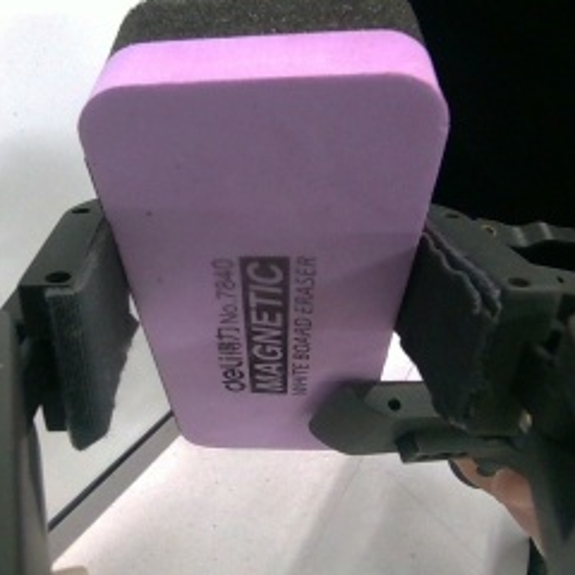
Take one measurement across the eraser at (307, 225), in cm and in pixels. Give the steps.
Actual size ≈ 5.5 cm
Edge pixels: (111, 225), (422, 225)
Size in the image = 422 − 111 = 311 px
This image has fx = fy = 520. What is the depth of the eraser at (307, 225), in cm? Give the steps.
Depth = focal length × actual size ÷ size in the image = 520 × 5.5 ÷ 311 = 9.2 cm
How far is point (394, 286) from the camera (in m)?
0.100
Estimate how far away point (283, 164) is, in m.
0.082
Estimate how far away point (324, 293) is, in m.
0.100
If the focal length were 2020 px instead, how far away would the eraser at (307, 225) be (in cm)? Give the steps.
Depth = focal length × actual size ÷ size in the image = 2020 × 5.5 ÷ 311 = 35.7 cm
